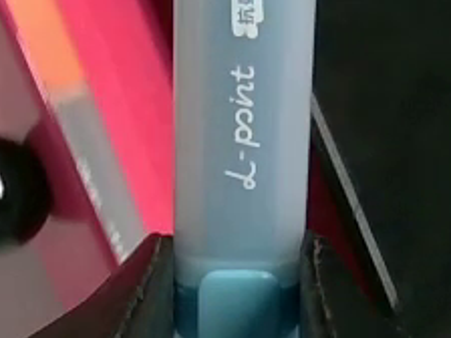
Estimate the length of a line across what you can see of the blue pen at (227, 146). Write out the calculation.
True span ≈ 2.3 cm
Opposite edges: (176, 146), (307, 148)
Span in the image = √((307 - 176)² + (148 - 146)²) = 131 px
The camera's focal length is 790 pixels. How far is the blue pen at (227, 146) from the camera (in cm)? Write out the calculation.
Depth = focal length × true span / span in the image = 790 × 2.3 / 131 = 13.9 cm
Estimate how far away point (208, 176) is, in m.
0.14
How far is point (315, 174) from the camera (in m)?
0.21
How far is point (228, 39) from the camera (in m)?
0.13
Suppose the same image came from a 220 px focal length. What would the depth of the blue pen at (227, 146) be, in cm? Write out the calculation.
Depth = focal length × true span / span in the image = 220 × 2.3 / 131 = 3.9 cm
